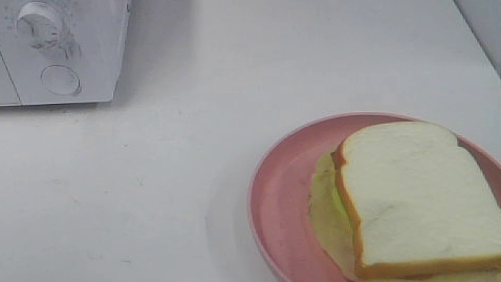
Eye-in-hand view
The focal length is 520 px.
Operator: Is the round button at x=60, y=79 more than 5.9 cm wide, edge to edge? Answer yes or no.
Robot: No
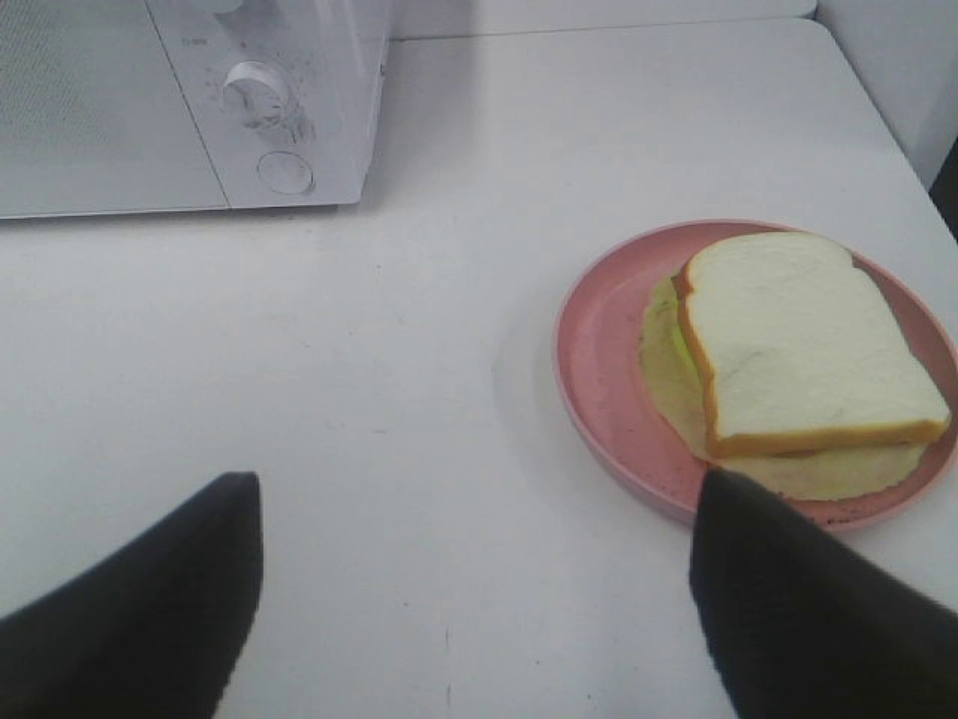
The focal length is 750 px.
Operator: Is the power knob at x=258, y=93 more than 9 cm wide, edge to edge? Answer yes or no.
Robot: No
